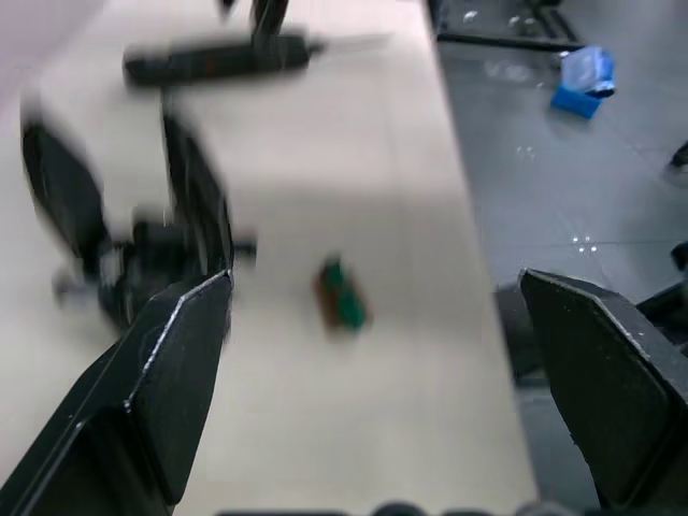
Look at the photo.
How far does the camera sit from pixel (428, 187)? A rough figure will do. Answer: ~13 inches
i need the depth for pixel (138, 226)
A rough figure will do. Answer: ~7 inches
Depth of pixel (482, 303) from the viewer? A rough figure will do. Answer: ~10 inches
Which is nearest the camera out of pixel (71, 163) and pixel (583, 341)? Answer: pixel (583, 341)
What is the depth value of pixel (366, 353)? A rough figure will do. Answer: ~9 inches
